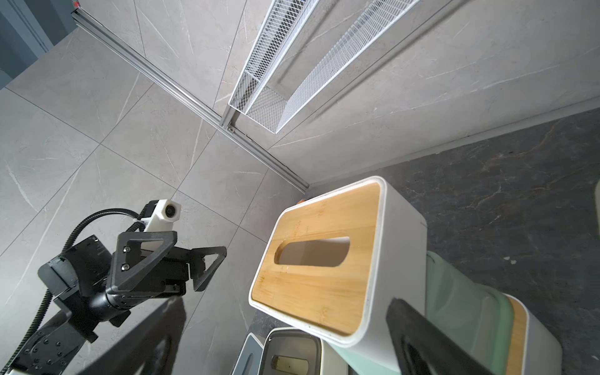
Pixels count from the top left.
Query: How far are you from the bamboo-lidded box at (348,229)? Measure from the fingertips.
Options: 52 mm | 98 mm
Result: 98 mm
